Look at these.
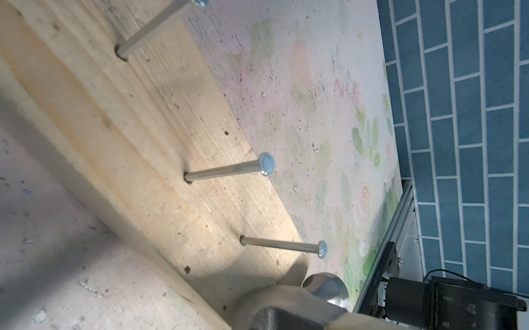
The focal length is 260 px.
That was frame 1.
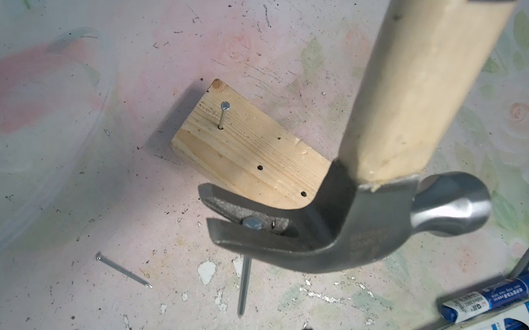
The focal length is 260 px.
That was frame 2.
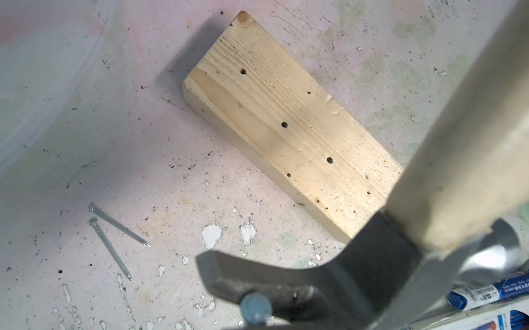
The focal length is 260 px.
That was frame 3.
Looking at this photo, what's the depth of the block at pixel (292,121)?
22.1 cm
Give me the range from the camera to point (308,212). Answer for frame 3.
25.8 cm
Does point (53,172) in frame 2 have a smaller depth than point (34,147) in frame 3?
nope
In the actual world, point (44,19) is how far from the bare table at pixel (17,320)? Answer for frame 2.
29.4 cm
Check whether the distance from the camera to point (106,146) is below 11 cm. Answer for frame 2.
nope
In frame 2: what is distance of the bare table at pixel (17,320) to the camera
20.7 cm
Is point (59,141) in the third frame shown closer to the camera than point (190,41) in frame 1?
nope
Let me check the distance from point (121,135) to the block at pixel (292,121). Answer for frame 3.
15.1 cm
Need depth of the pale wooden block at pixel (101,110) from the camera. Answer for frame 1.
8.9 cm
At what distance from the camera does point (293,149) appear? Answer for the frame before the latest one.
25.8 cm
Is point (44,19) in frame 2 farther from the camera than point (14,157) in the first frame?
yep
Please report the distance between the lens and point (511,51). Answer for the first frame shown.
49.5 cm
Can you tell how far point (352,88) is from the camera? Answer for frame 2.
33.5 cm
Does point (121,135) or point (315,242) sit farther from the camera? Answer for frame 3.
point (315,242)
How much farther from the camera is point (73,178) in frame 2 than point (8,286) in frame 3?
5.7 cm
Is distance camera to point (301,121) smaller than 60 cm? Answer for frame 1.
yep
